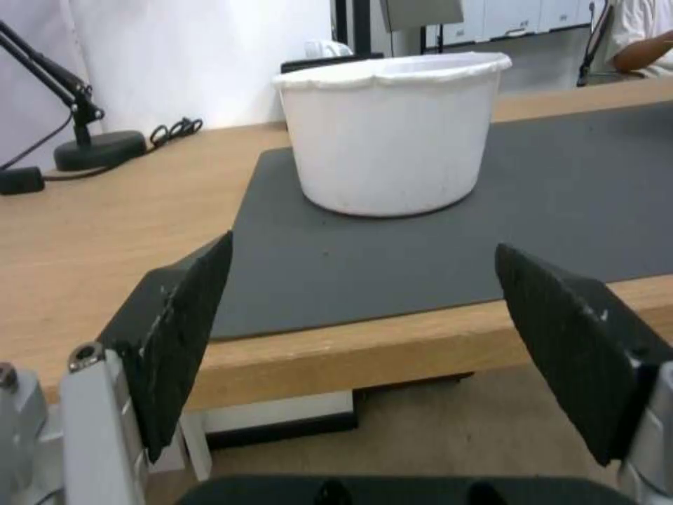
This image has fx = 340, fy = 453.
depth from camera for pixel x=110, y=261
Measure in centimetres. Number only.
31.7
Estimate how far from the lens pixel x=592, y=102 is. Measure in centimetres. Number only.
66.3
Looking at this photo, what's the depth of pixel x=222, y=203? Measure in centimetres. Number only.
40.6
